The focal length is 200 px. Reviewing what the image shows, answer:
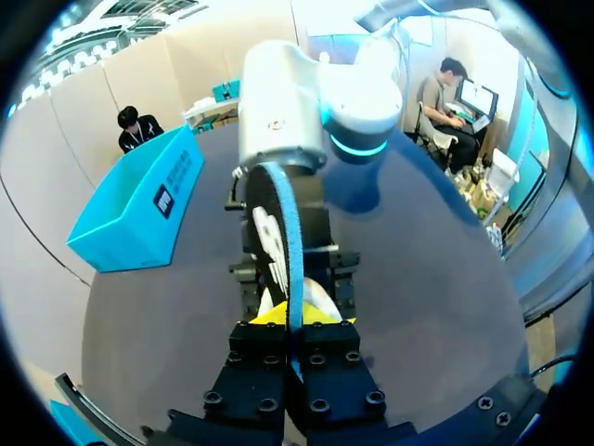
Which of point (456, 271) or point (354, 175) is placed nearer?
point (456, 271)

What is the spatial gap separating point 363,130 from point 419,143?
7.061ft

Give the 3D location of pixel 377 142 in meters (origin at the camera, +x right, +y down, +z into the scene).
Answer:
(0.109, -0.113, 0.228)

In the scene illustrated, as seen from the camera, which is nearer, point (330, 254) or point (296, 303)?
point (296, 303)

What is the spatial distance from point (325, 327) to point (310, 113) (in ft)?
0.61

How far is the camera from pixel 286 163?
176 millimetres

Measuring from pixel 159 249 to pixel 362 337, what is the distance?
35.8 centimetres

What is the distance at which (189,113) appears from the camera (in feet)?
4.66

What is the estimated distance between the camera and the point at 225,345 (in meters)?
0.22

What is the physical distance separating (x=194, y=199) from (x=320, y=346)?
0.45m

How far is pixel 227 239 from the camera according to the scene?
13.33 inches

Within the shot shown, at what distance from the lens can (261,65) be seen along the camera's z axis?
0.558 ft

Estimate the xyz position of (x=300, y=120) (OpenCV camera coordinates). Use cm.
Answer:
(0.5, -10.3, 16.8)

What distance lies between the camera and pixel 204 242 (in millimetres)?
340

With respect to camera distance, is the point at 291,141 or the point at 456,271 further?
the point at 456,271

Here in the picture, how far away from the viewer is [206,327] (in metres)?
0.24

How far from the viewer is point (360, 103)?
0.590 feet
